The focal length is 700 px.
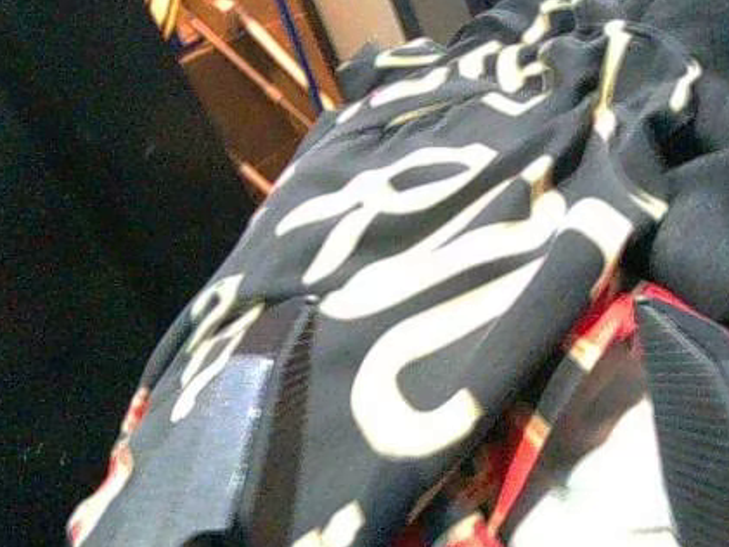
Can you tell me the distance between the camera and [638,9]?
222 mm

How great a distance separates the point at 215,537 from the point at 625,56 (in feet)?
0.61

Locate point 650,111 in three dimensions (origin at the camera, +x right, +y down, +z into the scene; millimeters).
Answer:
(76, -43, 180)

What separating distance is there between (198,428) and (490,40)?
8.81 inches

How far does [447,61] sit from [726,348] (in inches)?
7.99

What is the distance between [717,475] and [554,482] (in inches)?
1.81

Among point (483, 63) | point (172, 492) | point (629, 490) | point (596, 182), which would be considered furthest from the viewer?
point (483, 63)

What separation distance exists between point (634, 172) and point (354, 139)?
9.6 centimetres

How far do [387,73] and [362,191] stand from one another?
10.7cm

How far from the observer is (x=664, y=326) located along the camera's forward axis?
0.10 metres

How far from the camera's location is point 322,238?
196 millimetres

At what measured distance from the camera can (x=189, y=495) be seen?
0.235ft

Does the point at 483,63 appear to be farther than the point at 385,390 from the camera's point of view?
Yes

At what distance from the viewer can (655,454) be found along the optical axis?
12.3 centimetres

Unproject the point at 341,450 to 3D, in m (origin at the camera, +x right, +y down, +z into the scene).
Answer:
(-0.004, 0.033, 0.133)

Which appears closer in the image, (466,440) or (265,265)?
(466,440)

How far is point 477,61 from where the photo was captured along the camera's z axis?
257 millimetres

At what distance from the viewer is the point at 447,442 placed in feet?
0.41

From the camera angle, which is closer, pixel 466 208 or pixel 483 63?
pixel 466 208

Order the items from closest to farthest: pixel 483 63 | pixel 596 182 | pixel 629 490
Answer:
pixel 629 490
pixel 596 182
pixel 483 63

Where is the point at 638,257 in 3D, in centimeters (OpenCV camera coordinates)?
(6.0, -0.4, 15.0)

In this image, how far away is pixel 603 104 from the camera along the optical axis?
195 mm

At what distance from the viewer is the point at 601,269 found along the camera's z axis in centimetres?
14.1
